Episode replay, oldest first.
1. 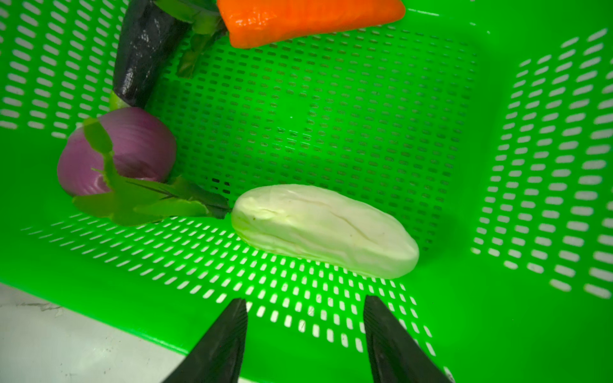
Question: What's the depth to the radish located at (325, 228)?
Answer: About 13.9 centimetres from the camera.

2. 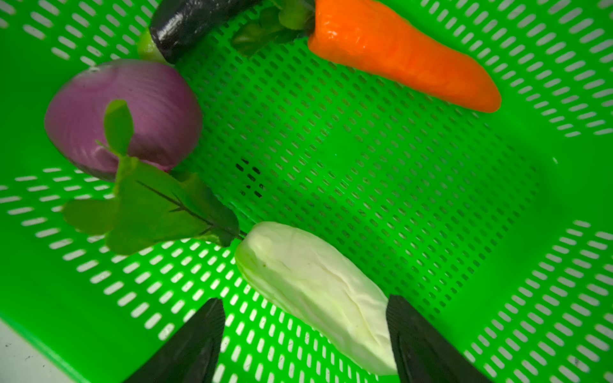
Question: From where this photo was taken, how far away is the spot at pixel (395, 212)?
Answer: About 17.4 centimetres.

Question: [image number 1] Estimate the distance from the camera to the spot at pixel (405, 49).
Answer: Somewhere near 17.8 centimetres.

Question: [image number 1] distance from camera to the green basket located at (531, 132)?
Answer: 13.6 centimetres from the camera.

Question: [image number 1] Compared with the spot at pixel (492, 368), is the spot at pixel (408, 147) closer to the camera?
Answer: no

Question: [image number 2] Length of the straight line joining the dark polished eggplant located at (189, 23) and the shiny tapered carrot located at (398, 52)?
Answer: I'd say 14.1 centimetres.

